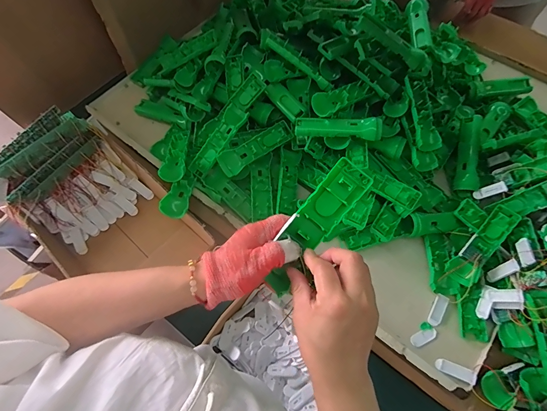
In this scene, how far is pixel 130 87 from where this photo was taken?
0.76 metres

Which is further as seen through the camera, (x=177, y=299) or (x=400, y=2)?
(x=400, y=2)

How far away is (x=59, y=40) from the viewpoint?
0.80 metres

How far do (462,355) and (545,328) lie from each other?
120 millimetres

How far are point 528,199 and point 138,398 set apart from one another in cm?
64.5

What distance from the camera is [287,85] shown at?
66.1 cm

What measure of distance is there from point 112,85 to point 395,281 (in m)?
0.78

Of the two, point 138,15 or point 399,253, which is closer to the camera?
point 399,253

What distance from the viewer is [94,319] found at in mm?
288

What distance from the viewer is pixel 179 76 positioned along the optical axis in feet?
2.21

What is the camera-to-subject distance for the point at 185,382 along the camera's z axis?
0.26 metres

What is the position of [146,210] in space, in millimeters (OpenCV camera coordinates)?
(-263, 10, 652)

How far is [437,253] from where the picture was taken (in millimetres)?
576

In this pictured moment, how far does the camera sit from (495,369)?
19.17 inches

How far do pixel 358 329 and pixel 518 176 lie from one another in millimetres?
520

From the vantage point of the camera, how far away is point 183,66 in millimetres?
679

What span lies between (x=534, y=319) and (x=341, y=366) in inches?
15.35

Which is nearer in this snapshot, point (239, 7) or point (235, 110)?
point (235, 110)

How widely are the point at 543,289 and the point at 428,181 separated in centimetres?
25.2

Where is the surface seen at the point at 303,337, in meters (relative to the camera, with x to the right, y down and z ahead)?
(0.026, 0.115, 0.273)

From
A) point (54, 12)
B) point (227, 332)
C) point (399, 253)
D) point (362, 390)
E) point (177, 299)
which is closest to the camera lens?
point (362, 390)

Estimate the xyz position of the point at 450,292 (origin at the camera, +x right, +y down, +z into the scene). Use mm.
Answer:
(310, 152, 550)

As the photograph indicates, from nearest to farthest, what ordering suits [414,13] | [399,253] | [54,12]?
[399,253], [414,13], [54,12]
